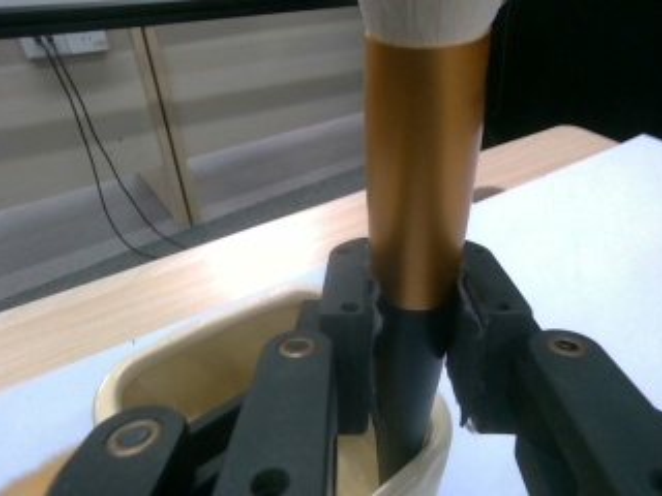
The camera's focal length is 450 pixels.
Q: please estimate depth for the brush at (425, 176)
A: Approx. 7.3 centimetres.
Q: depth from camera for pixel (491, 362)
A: Approx. 7.5 centimetres.
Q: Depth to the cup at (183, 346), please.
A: Approx. 14.6 centimetres.
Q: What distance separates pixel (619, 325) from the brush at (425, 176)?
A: Approx. 28.5 centimetres.
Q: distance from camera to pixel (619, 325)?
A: Approx. 28.6 centimetres.
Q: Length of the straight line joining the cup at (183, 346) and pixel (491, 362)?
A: Approx. 10.3 centimetres.
